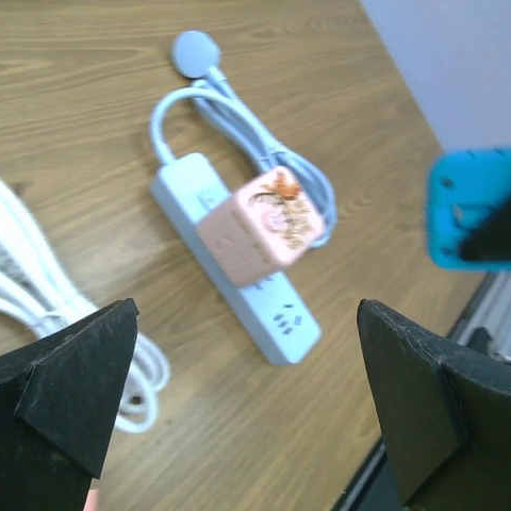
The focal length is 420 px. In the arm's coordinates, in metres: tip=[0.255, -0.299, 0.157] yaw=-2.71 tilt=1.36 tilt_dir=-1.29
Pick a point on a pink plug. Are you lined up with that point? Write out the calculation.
Pink plug: pixel (268, 223)
Going straight down, the gripper lands at: (119, 368)
Offset right in the image ≈ 0.052 m
Offset up in the image ≈ 0.080 m
Image right, in the arm's axes = (cos(yaw), sin(yaw)) = (cos(-2.71), sin(-2.71)) = (-0.908, -0.418)
Image up, in the arm's axes = (-sin(yaw), cos(yaw)) = (0.418, -0.908)
Move = offset right × image right + offset up × image up = 0.052 × (-0.908, -0.418) + 0.080 × (0.418, -0.908) = (-0.014, -0.094) m
Goal = tip + move = (0.255, -0.299) + (-0.014, -0.094) = (0.241, -0.393) m
Distance to move = √((-0.014)² + (-0.094)²) = 0.095 m
Lined up (within 0.02 m)? 0.095 ≥ 0.02, so no
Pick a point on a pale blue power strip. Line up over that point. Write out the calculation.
Pale blue power strip: pixel (188, 188)
Going straight down, the gripper lands at: (119, 368)
Offset right in the image ≈ 0.022 m
Offset up in the image ≈ 0.124 m
Image right, in the arm's axes = (cos(yaw), sin(yaw)) = (cos(-2.71), sin(-2.71)) = (-0.908, -0.418)
Image up, in the arm's axes = (-sin(yaw), cos(yaw)) = (0.418, -0.908)
Move = offset right × image right + offset up × image up = 0.022 × (-0.908, -0.418) + 0.124 × (0.418, -0.908) = (0.032, -0.122) m
Goal = tip + move = (0.255, -0.299) + (0.032, -0.122) = (0.287, -0.421) m
Distance to move = √(0.032² + (-0.122)²) = 0.126 m
Lined up before the move (within 0.02 m)? 0.126 ≥ 0.02, so no
